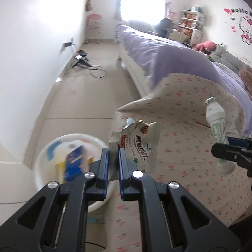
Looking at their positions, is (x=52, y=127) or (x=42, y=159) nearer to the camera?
(x=42, y=159)

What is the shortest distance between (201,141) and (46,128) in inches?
30.26

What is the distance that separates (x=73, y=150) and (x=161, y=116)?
10.81 inches

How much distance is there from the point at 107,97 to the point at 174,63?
2.209 feet

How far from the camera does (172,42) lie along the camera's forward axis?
3.478 feet

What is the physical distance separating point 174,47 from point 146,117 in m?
0.236

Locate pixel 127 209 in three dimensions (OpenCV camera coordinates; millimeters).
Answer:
(7, 152, 179)

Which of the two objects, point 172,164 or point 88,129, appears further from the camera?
point 88,129

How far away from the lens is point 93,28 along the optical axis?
1985mm

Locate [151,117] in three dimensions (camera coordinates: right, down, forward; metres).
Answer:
(0.073, -0.025, 0.344)

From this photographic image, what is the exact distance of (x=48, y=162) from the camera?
0.797 feet

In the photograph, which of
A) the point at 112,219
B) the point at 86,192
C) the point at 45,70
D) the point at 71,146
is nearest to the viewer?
the point at 86,192

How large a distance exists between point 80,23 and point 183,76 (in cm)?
211.8

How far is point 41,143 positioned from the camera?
0.535 meters

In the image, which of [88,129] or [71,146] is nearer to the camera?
[71,146]

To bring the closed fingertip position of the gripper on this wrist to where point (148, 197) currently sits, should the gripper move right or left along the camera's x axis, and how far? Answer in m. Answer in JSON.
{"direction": "right", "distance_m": 0.028}

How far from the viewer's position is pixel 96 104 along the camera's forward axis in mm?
818

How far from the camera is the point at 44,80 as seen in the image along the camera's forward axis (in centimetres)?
61.0

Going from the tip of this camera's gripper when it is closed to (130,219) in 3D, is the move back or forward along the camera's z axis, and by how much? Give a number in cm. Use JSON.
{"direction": "forward", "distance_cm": 3.5}

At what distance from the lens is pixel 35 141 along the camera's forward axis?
0.510 metres

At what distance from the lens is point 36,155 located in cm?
48.3

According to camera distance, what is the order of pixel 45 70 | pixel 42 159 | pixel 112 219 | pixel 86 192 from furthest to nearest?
1. pixel 45 70
2. pixel 42 159
3. pixel 112 219
4. pixel 86 192

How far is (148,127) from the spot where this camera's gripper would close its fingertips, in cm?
6.6

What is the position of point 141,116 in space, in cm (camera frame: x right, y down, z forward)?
(4.5, -2.5, 33.4)

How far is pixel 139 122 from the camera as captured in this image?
16.3 centimetres

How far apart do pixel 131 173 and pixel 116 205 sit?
0.153 m

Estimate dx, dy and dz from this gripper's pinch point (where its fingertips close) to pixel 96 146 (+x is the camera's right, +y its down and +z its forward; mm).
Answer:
(-53, 20, 141)
